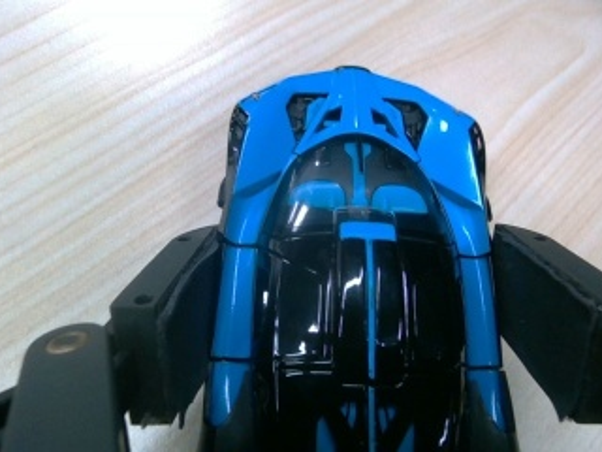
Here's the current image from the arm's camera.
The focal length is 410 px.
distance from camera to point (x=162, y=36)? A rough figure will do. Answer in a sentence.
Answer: The range from the camera to point (x=162, y=36) is 15 centimetres.
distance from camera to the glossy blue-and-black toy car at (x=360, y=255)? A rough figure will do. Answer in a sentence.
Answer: The range from the camera to the glossy blue-and-black toy car at (x=360, y=255) is 8 centimetres.
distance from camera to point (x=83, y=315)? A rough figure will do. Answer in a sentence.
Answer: The range from the camera to point (x=83, y=315) is 11 centimetres.
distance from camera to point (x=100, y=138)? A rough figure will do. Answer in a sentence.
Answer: The range from the camera to point (x=100, y=138) is 13 centimetres.
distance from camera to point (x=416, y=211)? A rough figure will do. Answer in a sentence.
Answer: The range from the camera to point (x=416, y=211) is 8 centimetres.
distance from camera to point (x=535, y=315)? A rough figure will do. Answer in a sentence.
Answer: The range from the camera to point (x=535, y=315) is 7 centimetres.
